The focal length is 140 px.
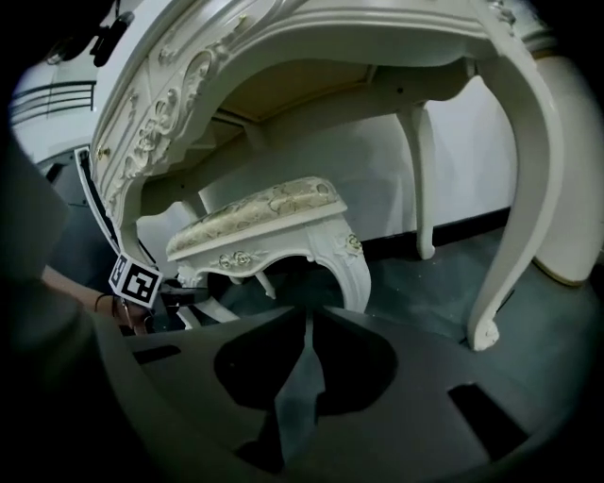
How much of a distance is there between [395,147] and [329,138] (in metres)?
0.23

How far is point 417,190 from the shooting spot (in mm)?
403

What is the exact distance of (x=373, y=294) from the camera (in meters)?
0.48

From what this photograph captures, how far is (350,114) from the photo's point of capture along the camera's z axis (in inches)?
13.81

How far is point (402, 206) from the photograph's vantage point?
49.4cm

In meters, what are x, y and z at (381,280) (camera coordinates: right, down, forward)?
(0.306, 0.170, 0.510)

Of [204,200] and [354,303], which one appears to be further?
[204,200]

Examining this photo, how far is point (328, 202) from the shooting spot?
6.56 inches

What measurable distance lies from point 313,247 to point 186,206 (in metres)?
0.69

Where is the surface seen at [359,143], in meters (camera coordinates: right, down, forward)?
(0.180, -0.308, 0.401)

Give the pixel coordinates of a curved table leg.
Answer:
(528, 190)

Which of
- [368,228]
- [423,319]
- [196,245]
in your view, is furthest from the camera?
[368,228]

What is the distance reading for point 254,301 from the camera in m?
0.65

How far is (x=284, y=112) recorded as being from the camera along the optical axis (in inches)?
14.50

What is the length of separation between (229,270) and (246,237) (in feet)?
0.27

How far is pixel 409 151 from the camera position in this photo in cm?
38.1

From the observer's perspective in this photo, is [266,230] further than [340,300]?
No

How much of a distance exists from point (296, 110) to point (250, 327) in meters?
0.54
